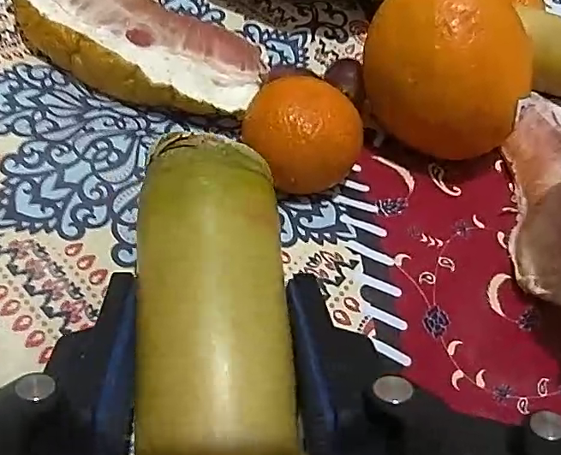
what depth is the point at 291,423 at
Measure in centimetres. 9.6 cm
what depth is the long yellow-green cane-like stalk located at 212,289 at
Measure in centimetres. 10.1 cm
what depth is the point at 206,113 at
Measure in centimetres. 16.6 cm
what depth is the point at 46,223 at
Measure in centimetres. 13.4 cm
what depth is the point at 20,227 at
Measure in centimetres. 13.1 cm
